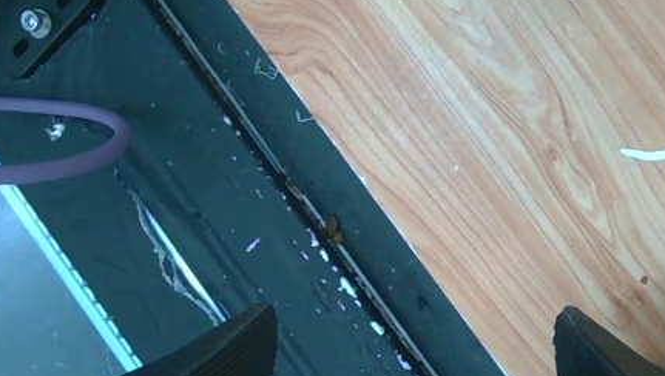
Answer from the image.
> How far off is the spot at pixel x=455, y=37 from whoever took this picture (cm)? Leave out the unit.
28.0
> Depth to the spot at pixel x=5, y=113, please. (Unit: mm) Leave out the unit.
370
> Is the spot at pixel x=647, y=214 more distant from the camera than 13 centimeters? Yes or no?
yes
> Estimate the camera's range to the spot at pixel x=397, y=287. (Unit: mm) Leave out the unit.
301
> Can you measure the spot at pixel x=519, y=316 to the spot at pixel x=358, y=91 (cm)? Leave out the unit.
12.1
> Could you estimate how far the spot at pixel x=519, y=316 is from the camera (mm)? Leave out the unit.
275
